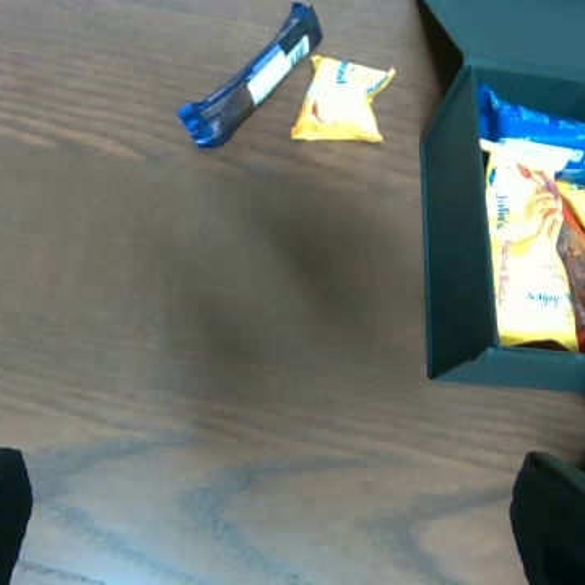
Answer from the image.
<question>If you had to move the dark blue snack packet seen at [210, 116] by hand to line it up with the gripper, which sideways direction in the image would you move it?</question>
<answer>right</answer>
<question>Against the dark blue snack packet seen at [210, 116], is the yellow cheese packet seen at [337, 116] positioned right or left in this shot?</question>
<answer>right</answer>
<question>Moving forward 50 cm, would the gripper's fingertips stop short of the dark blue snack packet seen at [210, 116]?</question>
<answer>nope</answer>
